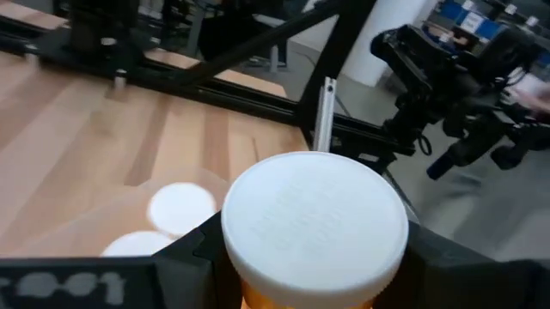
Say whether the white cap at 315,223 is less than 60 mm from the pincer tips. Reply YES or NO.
YES.
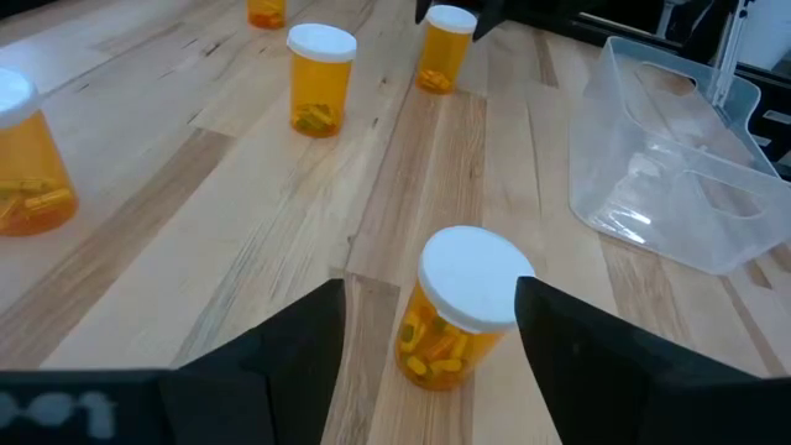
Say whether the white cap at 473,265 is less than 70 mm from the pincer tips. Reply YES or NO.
YES.
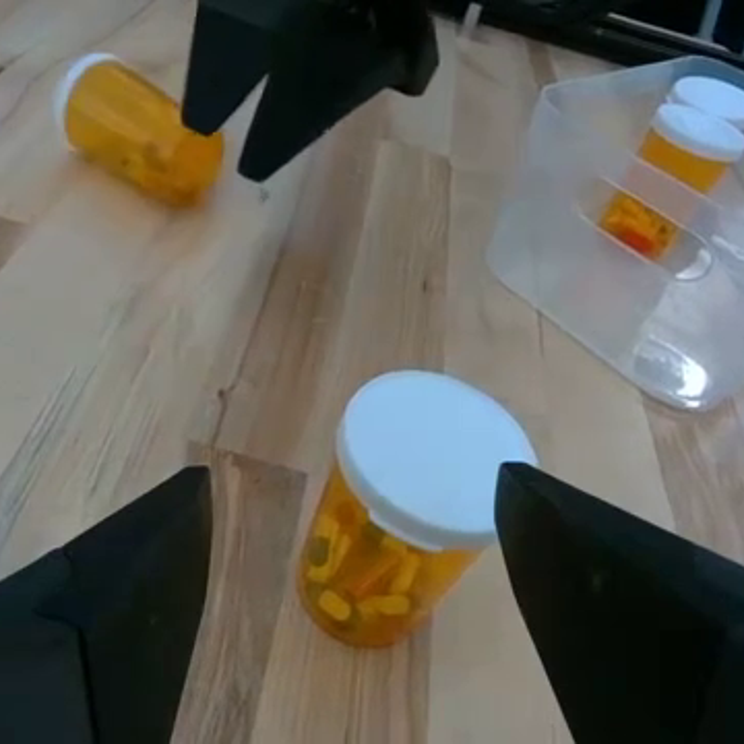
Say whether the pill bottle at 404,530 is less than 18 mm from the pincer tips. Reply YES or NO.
NO.
